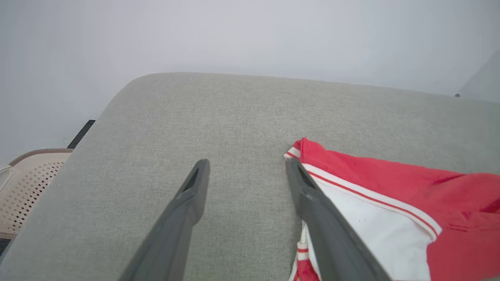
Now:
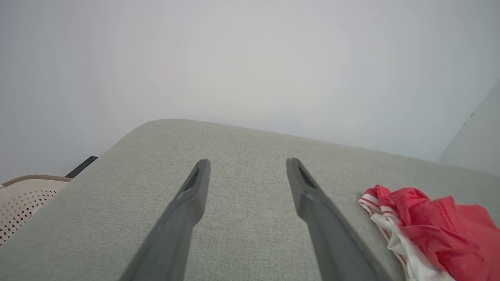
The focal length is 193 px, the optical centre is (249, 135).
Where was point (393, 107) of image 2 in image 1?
[417, 33]
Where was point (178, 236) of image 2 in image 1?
on the gripper
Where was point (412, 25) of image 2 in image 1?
out of view
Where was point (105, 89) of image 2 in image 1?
[80, 46]
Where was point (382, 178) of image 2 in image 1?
[397, 125]
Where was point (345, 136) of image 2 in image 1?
[357, 71]
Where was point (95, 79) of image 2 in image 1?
[65, 35]
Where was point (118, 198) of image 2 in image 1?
[114, 178]
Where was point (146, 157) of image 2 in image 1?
[136, 127]
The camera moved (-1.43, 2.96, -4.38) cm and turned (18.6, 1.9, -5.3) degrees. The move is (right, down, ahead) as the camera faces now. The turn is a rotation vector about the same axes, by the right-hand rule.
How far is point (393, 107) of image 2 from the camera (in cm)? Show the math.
In image 1: (417, 33)
Lens distortion: too large to triangulate
Depth ≈ 63.2 cm
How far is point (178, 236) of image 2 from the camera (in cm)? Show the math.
In image 1: it moves with the camera, so can't triangulate
Depth ≈ 6.5 cm
